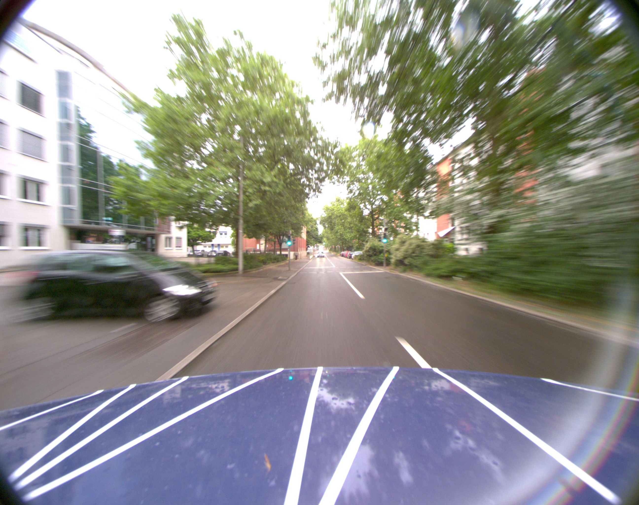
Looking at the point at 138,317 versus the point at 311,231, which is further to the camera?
the point at 311,231

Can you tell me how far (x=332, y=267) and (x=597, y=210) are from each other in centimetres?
1903

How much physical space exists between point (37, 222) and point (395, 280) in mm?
24921

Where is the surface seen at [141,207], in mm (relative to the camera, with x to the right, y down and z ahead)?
(-11635, -3096, 14549)

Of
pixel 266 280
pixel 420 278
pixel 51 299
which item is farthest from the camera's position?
pixel 266 280

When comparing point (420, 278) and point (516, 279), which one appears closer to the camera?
point (516, 279)

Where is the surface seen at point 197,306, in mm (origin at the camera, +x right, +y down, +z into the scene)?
(-2900, 1219, 5289)

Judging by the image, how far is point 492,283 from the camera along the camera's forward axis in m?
7.12

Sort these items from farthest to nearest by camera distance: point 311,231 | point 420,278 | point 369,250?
point 311,231
point 369,250
point 420,278

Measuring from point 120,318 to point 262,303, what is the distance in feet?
11.7

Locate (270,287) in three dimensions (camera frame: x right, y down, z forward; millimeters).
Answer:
(-2468, 1565, 10931)

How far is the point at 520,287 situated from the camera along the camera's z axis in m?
5.78

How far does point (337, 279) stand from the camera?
1353 centimetres

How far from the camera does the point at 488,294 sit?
698cm

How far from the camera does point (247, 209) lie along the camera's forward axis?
17757 millimetres

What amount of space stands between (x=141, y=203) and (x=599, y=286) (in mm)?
20299

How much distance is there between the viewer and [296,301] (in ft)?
25.3

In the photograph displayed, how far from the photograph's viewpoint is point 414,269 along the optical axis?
42.4 ft

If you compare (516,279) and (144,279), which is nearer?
(144,279)

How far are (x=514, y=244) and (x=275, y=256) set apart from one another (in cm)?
2588

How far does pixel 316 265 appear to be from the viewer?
26500 mm

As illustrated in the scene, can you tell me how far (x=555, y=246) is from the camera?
488cm

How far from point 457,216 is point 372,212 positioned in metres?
20.8
